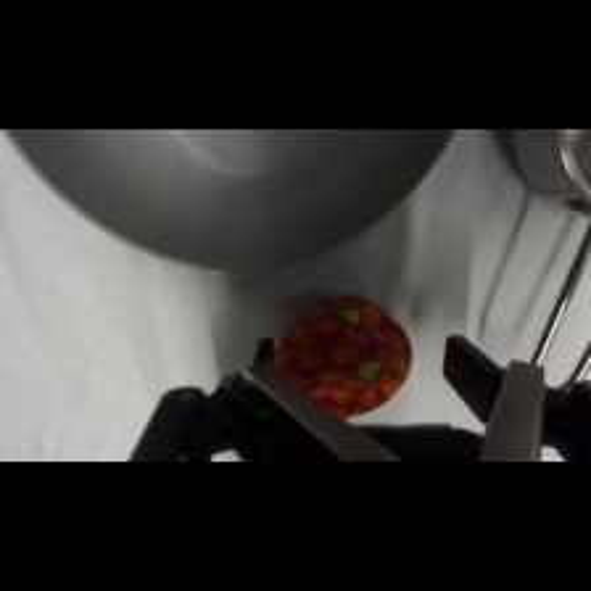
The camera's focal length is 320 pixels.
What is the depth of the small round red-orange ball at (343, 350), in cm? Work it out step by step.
True span ≈ 6.2 cm
Edges: (302, 317), (395, 392)
Apparent span = √((395 − 302)² + (392 − 317)²) = 119 px
Depth = focal length × true span ÷ apparent span = 320 × 6.2 ÷ 119 = 16.7 cm
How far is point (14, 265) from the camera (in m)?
0.183
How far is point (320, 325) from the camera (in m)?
0.158
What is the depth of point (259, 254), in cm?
13.1
